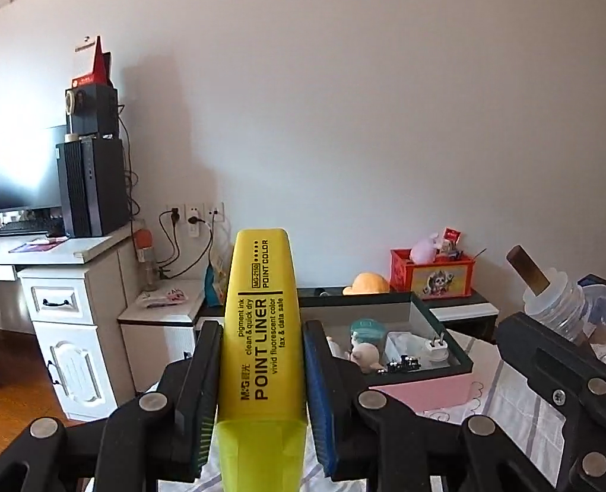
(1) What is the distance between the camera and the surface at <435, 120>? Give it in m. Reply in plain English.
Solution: Measured from the camera, the surface at <435, 120> is 1.50 meters away.
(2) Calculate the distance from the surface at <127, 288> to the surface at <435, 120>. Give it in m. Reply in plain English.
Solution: The surface at <435, 120> lies at a distance from the surface at <127, 288> of about 1.49 meters.
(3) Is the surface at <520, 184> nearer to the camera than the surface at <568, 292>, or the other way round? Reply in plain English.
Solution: In the depth comparison of the surface at <568, 292> and the surface at <520, 184>, the closer one is the surface at <568, 292>.
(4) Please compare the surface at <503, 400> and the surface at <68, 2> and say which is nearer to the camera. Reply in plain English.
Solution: Of the surface at <503, 400> and the surface at <68, 2>, the camera is closer to the surface at <503, 400>.
